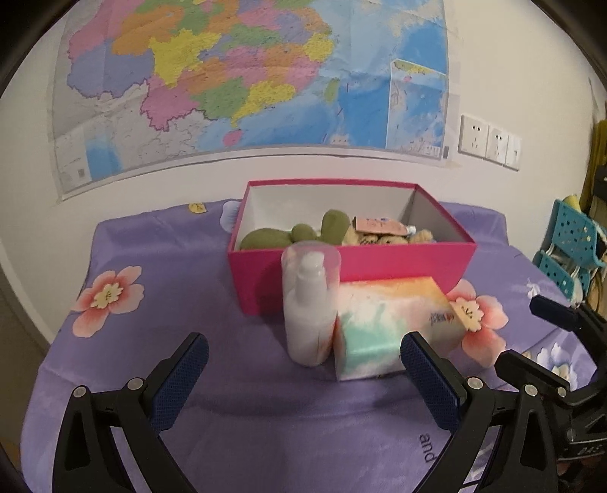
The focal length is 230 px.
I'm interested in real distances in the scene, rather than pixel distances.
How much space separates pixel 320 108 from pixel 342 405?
419 mm

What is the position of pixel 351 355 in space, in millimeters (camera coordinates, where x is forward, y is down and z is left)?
(175, 70, -37)

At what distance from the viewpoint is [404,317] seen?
19.6 centimetres

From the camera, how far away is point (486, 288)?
297mm

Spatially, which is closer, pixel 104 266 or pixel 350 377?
pixel 350 377

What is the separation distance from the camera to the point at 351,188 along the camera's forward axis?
35.5 centimetres

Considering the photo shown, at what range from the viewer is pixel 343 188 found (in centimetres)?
35.4

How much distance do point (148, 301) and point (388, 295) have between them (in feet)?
1.029

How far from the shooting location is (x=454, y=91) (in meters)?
0.296

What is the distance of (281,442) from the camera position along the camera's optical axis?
15.2 cm

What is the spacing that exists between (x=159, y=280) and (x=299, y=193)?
261 mm

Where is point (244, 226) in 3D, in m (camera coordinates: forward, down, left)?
(0.285, -0.051, 0.076)

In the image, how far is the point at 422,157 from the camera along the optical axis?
1.277 ft

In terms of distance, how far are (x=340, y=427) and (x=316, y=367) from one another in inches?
2.61

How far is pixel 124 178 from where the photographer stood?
35.3cm

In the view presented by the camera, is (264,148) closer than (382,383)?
No

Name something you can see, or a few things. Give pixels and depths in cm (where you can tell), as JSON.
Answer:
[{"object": "big map", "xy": [247, 75], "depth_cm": 28.2}, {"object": "purple cloth", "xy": [151, 265], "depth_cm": 34.8}, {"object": "small teddy bear", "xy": [391, 239]}, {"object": "pink box", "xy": [353, 265], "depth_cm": 22.8}, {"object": "green soft toy", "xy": [295, 233], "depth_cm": 24.0}, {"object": "white pump bottle", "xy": [309, 303], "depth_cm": 17.5}]

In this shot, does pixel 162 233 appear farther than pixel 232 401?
Yes
